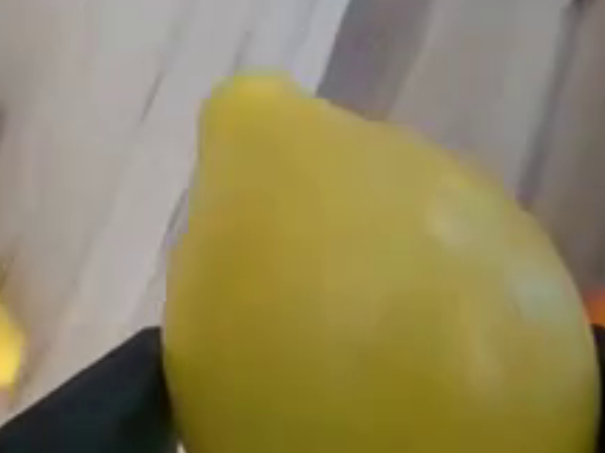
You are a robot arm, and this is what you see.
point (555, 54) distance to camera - 18 centimetres
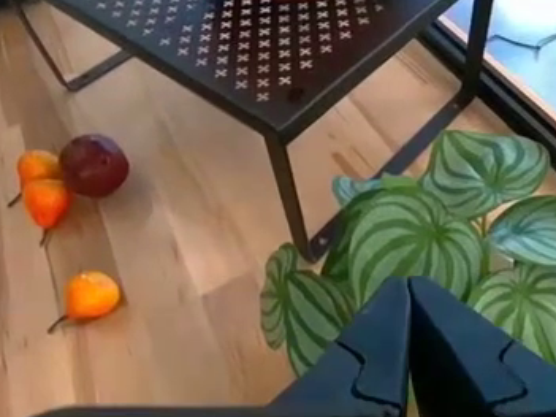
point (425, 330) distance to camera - 8 centimetres
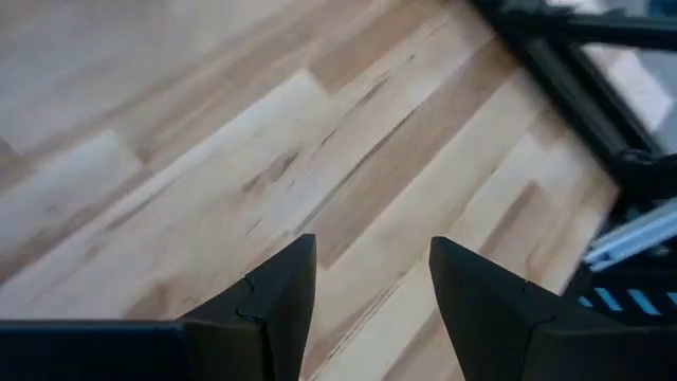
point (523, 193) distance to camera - 34 centimetres
